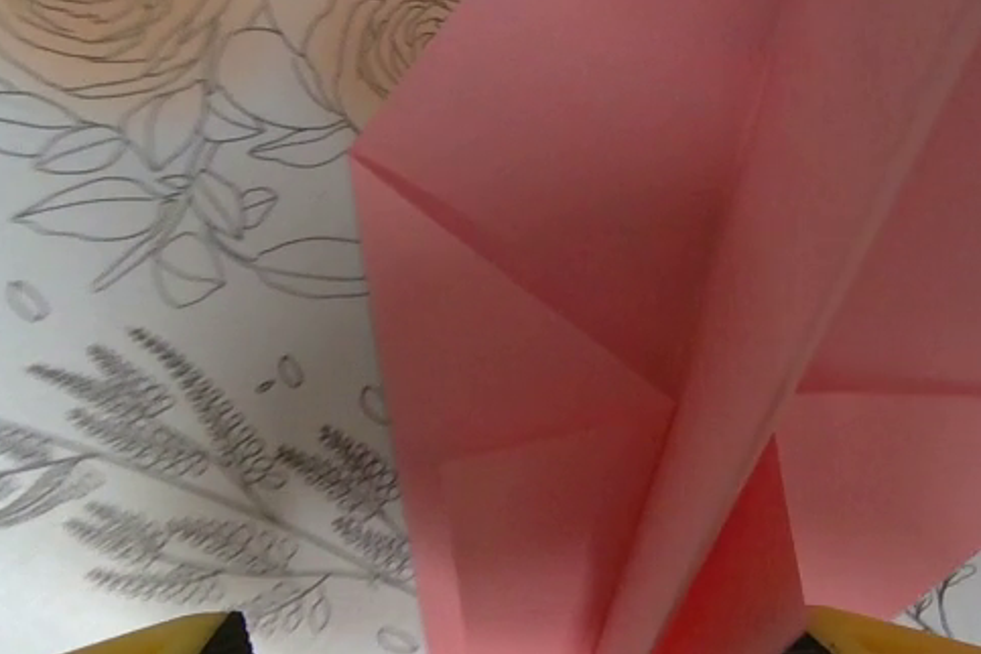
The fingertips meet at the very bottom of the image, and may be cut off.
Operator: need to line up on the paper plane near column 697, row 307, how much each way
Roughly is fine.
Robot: right by 3 centimetres; up by 3 centimetres
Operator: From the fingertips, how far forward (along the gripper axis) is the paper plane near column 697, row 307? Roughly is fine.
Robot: ~4 centimetres
